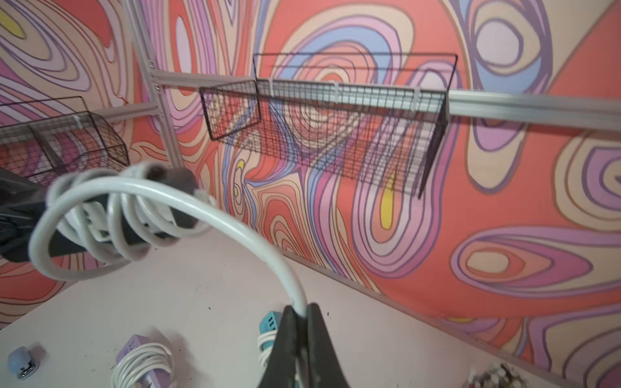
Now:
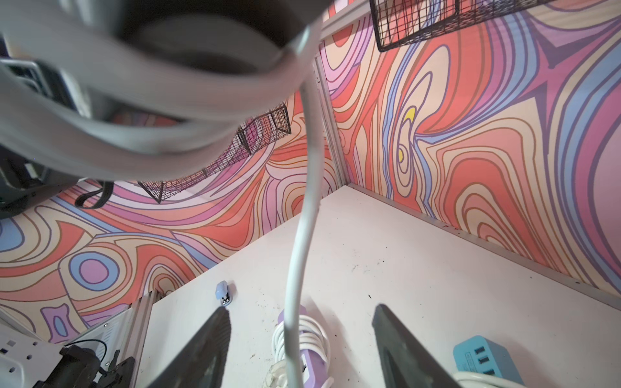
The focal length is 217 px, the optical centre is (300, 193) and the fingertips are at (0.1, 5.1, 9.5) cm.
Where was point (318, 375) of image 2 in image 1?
[163, 384]
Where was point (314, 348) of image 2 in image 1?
[160, 365]
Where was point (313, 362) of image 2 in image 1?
[159, 377]
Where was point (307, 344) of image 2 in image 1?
[153, 365]
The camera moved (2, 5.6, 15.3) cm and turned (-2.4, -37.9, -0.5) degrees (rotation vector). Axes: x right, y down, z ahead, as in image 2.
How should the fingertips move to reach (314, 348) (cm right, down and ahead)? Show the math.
In image 1: (160, 365)
Lens distortion: small, but non-square pixels can throw off triangulation
Estimated depth ≈ 31.1 cm
Right of the camera ≈ 2.1 cm
Down from the camera ≈ 20.6 cm
From the fingertips = (right, down, depth) − fingertips = (2.1, 20.6, 31.1) − (0.1, 5.1, 9.5) = (2.0, 15.5, 21.6) cm
Would closing now pinch that exact spot? no
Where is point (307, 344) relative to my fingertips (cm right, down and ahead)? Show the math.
In image 1: (153, 365)
Lens distortion: small, but non-square pixels can throw off triangulation
Estimated depth ≈ 31.2 cm
Right of the camera ≈ 1.1 cm
Down from the camera ≈ 20.2 cm
From the fingertips = (right, down, depth) − fingertips = (1.1, 20.2, 31.2) − (0.1, 5.1, 9.5) = (1.0, 15.1, 21.7) cm
Would closing now pinch that exact spot? no
